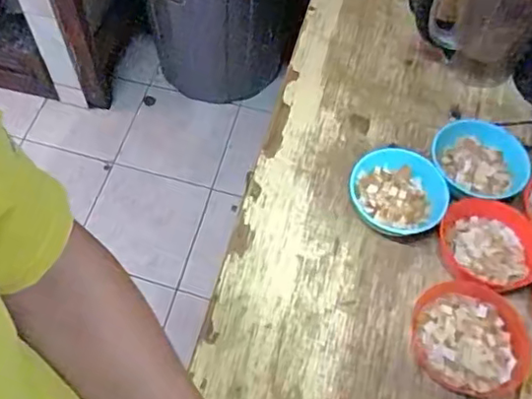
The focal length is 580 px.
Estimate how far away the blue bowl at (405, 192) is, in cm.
73.0
